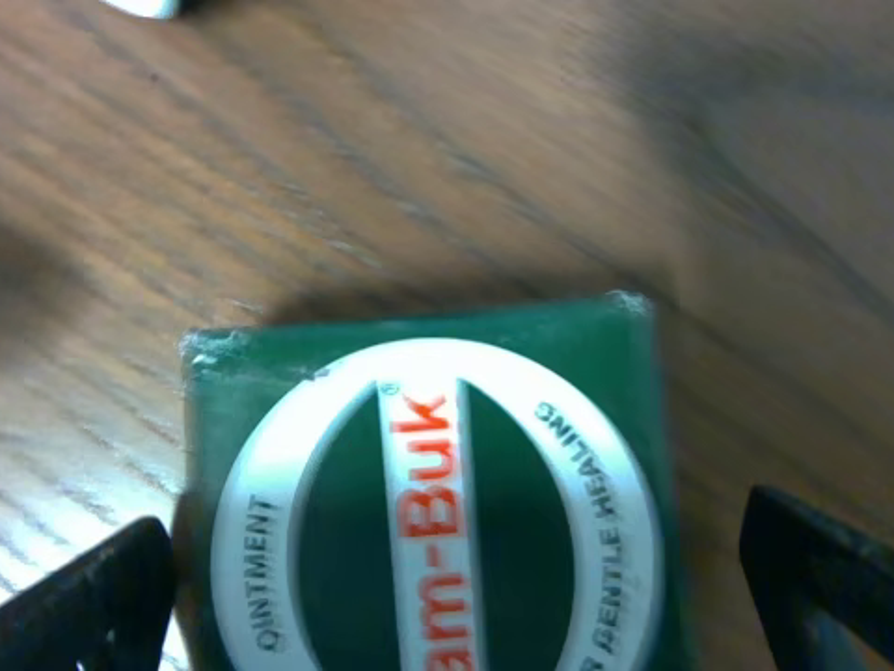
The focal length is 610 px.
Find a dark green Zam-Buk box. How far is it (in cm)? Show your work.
Pixel: (434, 534)
Edges: (192, 498), (669, 480)
Size in the image = √((669 − 192)² + (498 − 480)²) = 477 px
Real size ≈ 6.6 cm
Distance from the camera = focal length × real size / size in the image = 610 × 6.6 / 477 = 8.4 cm
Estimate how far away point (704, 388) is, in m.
0.106
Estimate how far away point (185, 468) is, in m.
0.101
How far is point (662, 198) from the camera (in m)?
0.109
